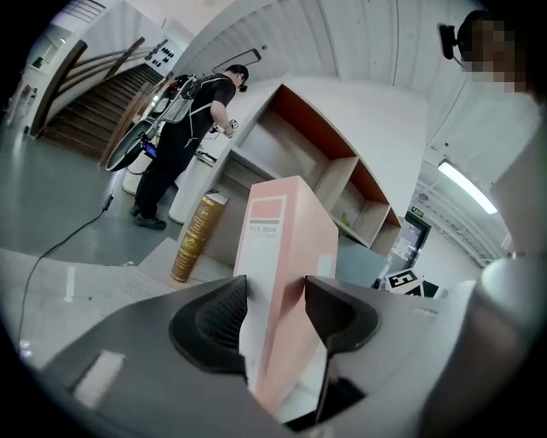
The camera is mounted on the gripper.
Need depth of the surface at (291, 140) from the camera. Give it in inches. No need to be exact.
16in

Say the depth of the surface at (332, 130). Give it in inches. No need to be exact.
12in

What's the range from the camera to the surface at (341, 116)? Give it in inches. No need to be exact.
32in

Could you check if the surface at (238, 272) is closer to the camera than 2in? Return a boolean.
false

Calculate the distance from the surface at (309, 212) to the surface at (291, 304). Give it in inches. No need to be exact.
3in

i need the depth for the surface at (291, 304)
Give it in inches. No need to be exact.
3in

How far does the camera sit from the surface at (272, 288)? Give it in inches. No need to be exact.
3in

